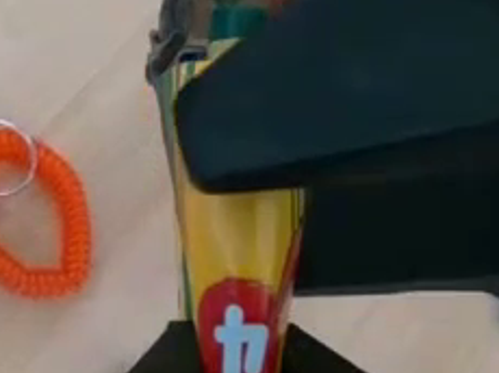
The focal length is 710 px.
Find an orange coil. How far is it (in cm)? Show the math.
Pixel: (1, 148)
Opposite edges: (21, 135), (21, 293)
Size in pixels = 293 - 135 = 158 px
Physical size: about 5.1 cm
Distance = focal length * physical size / size in pixels = 710 * 5.1 / 158 = 22.9 cm
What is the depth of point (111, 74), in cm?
24.6
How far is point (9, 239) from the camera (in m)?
0.231
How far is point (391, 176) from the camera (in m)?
0.075
